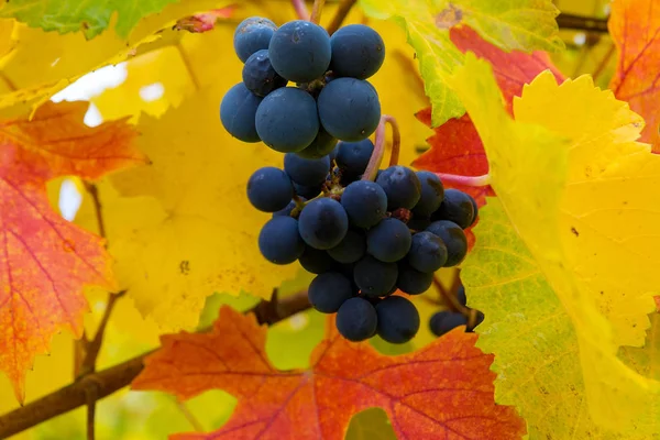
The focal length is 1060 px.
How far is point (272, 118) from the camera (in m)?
0.274
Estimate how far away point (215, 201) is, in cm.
37.8
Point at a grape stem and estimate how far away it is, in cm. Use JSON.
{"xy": [382, 147], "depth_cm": 30.9}
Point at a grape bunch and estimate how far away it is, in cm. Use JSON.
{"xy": [362, 235], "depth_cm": 31.1}
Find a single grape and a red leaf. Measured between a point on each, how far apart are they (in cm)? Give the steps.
Single grape: at (287, 120), depth ≈ 27.3 cm
Red leaf: at (461, 130), depth ≈ 35.0 cm
Gap across the image ≈ 5.4 cm
Depth gap = 35.0 - 27.3 = 7.7 cm
Straight-line distance = sqrt(gap across the image^2 + depth gap^2) = sqrt(5.4^2 + 7.7^2) = 9.4 cm
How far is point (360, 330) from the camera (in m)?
0.312
